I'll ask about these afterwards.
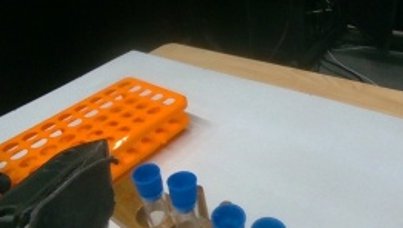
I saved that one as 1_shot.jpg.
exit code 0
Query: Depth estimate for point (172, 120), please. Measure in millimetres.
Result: Approx. 420 mm.
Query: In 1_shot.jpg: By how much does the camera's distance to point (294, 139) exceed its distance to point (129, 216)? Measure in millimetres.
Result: Approx. 168 mm.
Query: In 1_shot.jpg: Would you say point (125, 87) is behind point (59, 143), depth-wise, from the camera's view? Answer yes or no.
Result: Yes.
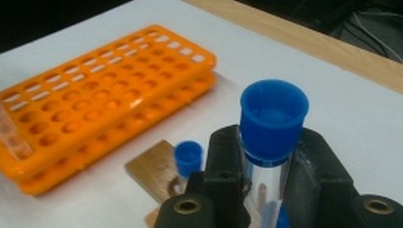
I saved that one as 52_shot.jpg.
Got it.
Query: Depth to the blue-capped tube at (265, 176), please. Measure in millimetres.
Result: Approx. 77 mm.
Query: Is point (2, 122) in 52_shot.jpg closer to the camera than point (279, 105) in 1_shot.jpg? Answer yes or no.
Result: Yes.
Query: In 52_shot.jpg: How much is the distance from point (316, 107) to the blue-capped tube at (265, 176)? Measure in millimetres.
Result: Approx. 333 mm.
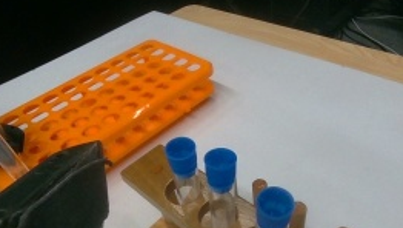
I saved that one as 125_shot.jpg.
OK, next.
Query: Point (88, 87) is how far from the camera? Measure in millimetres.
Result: Approx. 393 mm.
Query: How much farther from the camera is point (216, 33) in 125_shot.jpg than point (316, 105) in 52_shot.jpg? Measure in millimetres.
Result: 175 mm.
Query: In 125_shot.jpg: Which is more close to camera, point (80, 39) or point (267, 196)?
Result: Point (267, 196).
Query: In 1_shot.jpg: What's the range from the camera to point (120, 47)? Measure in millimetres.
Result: Approx. 1509 mm.
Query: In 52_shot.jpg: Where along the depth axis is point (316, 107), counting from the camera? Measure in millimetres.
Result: Approx. 387 mm.
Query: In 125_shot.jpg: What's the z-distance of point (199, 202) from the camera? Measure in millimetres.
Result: Approx. 194 mm.
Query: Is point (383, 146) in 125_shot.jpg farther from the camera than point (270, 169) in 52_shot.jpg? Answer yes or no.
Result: Yes.
